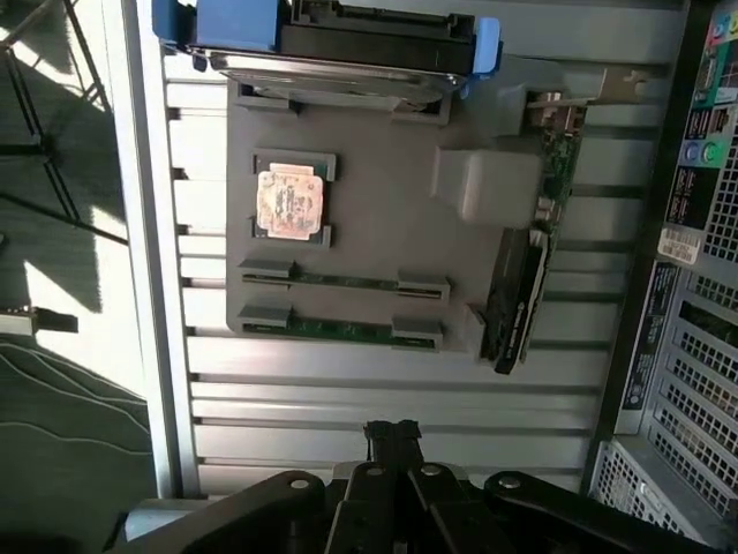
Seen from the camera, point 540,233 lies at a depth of 10.0 inches.
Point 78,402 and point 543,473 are 54.6 inches apart.
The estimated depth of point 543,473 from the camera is 15.3 inches.
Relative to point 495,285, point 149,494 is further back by 44.2 inches.
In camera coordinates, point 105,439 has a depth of 53.7 inches.
